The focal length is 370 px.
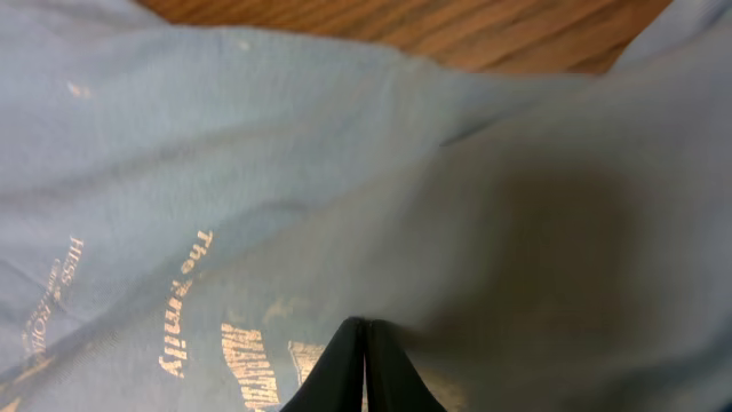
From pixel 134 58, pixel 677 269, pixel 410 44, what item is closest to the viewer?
pixel 677 269

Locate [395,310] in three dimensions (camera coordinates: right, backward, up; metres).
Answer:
(0.010, -0.118, -0.034)

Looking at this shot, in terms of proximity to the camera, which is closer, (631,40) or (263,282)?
(631,40)

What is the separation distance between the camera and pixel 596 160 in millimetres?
102

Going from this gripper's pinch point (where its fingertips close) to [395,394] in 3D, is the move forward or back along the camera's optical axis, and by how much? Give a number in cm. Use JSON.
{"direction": "back", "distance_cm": 3.7}

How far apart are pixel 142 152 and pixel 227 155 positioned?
0.129 ft

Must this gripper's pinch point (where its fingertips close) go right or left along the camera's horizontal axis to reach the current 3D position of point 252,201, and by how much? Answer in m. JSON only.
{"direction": "left", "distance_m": 0.040}

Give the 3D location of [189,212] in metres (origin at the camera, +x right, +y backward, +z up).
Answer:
(-0.066, -0.141, -0.003)

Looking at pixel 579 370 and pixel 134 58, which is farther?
pixel 134 58

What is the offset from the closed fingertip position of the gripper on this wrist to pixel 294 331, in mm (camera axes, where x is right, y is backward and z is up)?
(-23, -33, -9)

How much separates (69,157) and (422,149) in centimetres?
15.1

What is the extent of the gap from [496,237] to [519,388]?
0.044m

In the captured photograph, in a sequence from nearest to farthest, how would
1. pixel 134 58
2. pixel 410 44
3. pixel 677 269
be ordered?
pixel 677 269, pixel 410 44, pixel 134 58

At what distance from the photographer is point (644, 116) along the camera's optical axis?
98mm

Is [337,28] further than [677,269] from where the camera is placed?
Yes

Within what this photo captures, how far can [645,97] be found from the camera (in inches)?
3.85

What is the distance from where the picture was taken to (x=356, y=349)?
0.081m

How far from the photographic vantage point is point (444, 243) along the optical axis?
0.114 metres

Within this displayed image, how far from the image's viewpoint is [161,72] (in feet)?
0.476

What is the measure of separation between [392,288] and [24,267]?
16.9cm

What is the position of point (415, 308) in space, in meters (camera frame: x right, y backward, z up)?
(0.017, -0.116, -0.033)

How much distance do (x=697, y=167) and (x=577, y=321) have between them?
5.1 centimetres

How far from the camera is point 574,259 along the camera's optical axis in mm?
104

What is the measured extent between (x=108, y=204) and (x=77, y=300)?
4.4 cm

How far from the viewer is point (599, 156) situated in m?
0.102

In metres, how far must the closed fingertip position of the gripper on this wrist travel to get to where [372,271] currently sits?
0.029

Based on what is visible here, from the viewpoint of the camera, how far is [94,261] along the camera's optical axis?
0.504 ft
